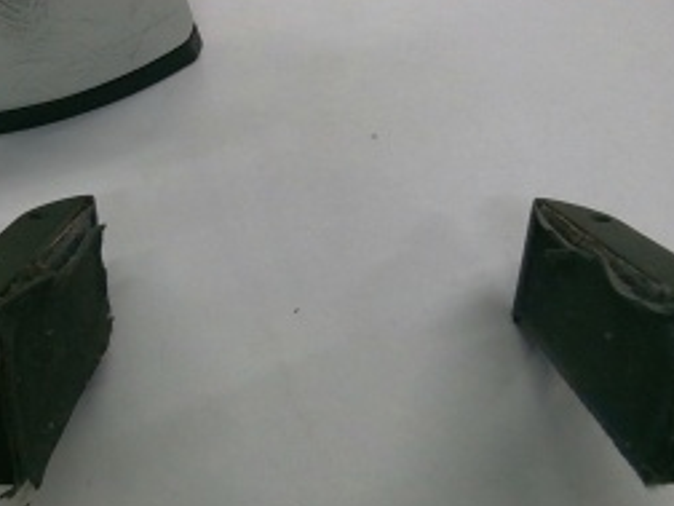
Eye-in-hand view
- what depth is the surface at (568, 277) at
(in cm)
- 8.5 centimetres
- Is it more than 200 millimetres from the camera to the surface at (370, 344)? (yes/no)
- no
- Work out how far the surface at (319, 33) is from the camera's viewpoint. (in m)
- 0.136 metres
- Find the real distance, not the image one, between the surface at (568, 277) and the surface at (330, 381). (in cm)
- 4.2 centimetres
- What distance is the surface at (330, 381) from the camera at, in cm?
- 10.2 centimetres
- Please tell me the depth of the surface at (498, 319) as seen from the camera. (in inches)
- 4.3 inches
